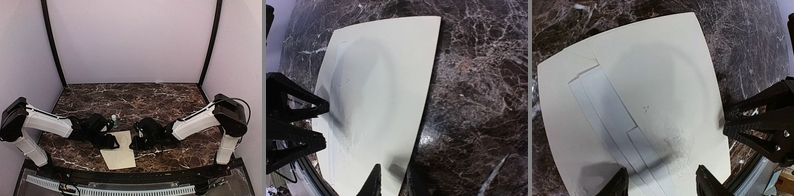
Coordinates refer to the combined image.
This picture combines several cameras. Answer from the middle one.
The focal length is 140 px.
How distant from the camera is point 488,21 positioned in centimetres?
6.2

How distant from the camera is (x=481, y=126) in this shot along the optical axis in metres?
0.068

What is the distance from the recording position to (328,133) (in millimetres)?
159

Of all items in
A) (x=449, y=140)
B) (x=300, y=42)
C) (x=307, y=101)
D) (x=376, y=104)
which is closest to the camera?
(x=449, y=140)

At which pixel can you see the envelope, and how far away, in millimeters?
(380, 81), 107 millimeters

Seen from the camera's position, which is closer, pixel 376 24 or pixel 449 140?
pixel 449 140

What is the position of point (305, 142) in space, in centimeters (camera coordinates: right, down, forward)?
(-7.2, 3.6, 9.6)

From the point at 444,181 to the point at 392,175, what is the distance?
0.042 m

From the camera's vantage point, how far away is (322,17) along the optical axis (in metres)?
0.175

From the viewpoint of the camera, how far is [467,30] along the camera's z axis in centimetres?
7.0

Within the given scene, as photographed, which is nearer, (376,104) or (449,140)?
(449,140)

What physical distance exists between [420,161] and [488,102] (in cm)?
5.9

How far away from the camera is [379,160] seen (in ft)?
0.361

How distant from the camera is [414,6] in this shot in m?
0.089

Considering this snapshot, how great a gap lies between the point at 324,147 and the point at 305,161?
0.190 m

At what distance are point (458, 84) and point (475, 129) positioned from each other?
0.093 ft

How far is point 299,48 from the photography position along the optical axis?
235mm

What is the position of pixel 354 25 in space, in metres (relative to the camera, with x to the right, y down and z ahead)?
(-0.040, -0.075, 0.128)
